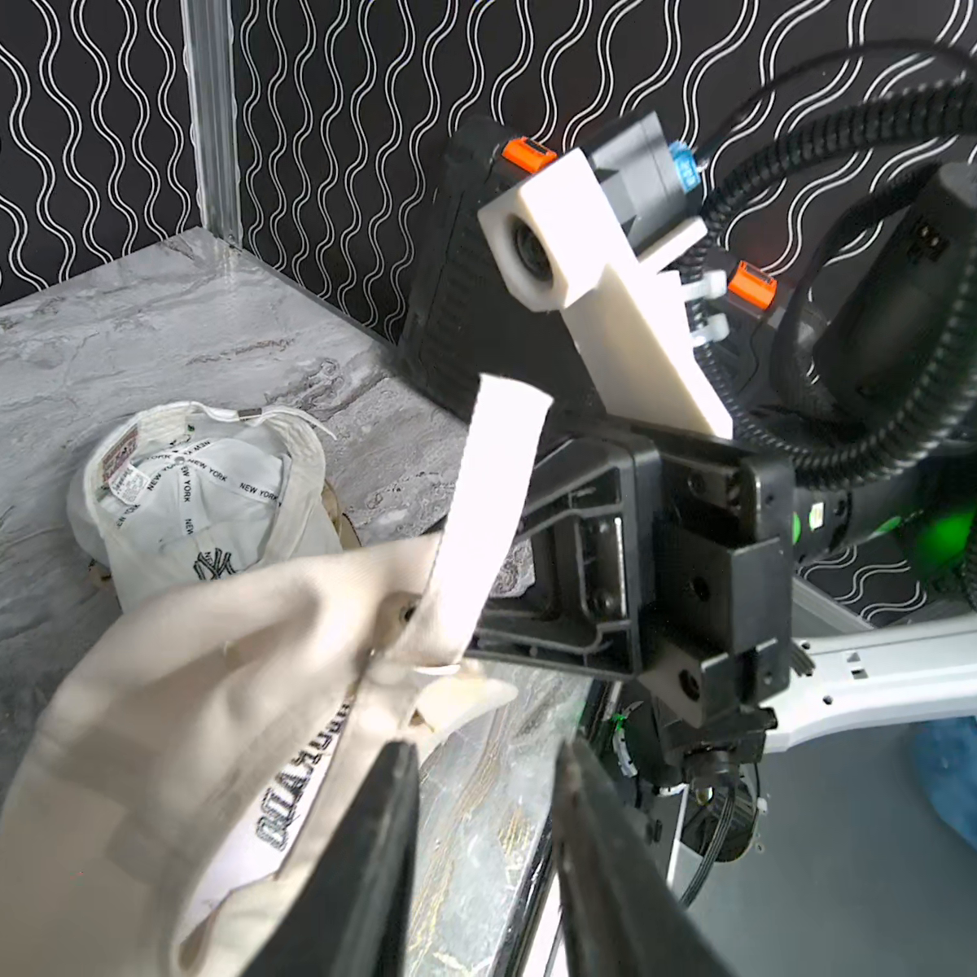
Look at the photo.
The horizontal and vertical correction to target the strap at pixel (492, 489) is 0.1 centimeters right and 2.8 centimeters up.
The camera sees the strap at pixel (492, 489) at a depth of 12.2 centimeters.
